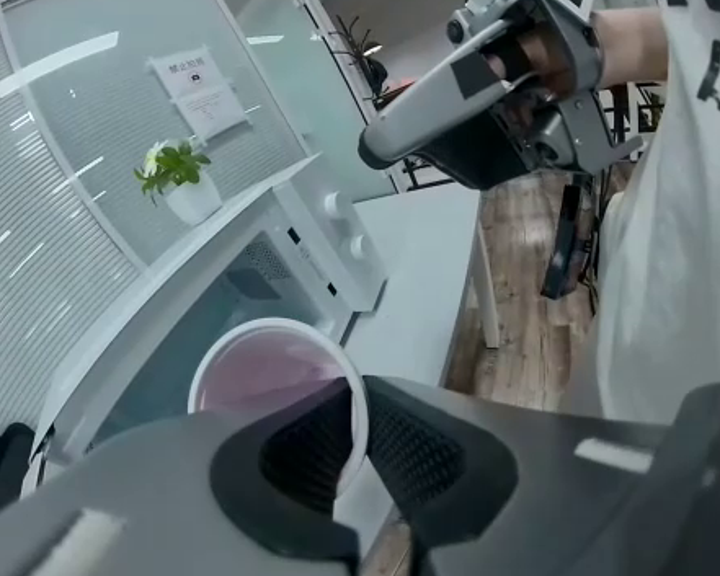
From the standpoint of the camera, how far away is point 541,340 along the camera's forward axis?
90.0cm

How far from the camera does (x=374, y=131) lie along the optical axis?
11.2 cm

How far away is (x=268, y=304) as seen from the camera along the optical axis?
0.419 meters

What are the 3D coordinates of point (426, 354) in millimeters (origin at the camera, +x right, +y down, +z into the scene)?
(90, 91, 325)

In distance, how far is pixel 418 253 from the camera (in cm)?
47.7

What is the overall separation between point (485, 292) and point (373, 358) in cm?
62.4

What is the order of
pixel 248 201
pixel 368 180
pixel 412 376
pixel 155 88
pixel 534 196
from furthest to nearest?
pixel 368 180 > pixel 534 196 > pixel 155 88 > pixel 412 376 > pixel 248 201

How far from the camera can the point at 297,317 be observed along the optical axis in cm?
40.3

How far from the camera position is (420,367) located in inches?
12.48

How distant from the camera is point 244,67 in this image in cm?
96.1

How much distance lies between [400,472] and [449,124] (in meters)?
0.158

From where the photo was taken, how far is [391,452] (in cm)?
9.1

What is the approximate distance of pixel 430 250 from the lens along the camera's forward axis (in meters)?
0.467

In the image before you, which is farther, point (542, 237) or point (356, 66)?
point (356, 66)

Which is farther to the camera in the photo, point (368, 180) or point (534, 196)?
point (368, 180)

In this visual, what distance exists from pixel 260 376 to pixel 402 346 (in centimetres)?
25.8

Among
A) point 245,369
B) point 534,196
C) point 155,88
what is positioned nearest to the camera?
point 245,369

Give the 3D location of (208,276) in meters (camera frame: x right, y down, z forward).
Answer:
(-0.145, -0.008, 0.214)

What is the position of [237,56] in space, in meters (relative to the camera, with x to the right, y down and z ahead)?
(-0.678, -1.250, 0.913)

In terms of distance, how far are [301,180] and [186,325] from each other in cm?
36.3

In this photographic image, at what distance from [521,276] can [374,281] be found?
43.30 inches

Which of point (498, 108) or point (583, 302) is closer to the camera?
point (498, 108)

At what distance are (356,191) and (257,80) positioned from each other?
1.204 meters
